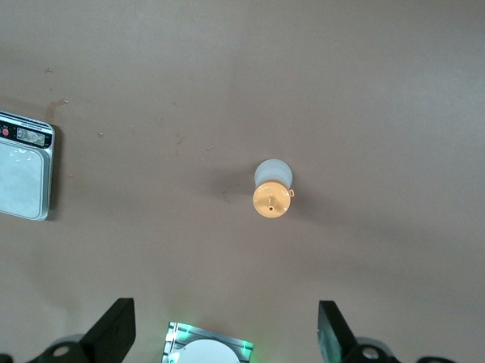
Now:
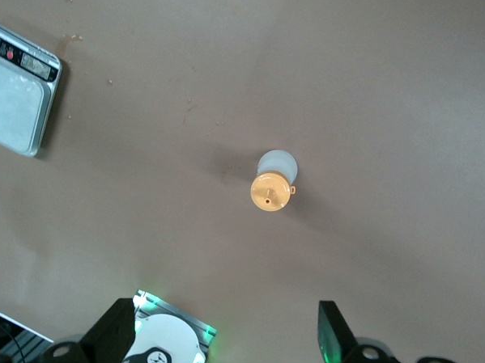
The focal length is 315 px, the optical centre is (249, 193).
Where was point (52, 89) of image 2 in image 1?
[49, 153]
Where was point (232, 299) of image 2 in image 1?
[261, 310]
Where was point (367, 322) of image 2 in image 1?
[394, 302]
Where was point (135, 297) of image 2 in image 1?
[169, 330]
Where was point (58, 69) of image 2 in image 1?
[52, 134]
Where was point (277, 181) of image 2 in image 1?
[275, 188]
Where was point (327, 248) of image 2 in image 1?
[338, 240]
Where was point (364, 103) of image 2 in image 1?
[338, 98]
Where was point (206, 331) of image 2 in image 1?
[244, 347]
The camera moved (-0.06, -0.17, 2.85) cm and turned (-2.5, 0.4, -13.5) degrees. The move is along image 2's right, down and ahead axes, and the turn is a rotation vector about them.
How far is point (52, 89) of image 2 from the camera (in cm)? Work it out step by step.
Match in image 1: (49, 153)
Lens distortion: small
Without the rotation = (49, 153) rotated by (2.5, -0.4, 13.5) degrees = (61, 92)
Disparity in x = 61 - 52 = 9 px, too small to triangulate
Depth by eye ≈ 56.1 cm
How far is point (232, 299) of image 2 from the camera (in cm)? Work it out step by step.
Match in image 1: (261, 310)
Lens distortion: small
Without the rotation = (261, 310) rotated by (2.5, -0.4, 13.5) degrees = (233, 294)
Disparity in y = 294 - 299 = -5 px, too small to triangulate
Depth by eye ≈ 65.6 cm
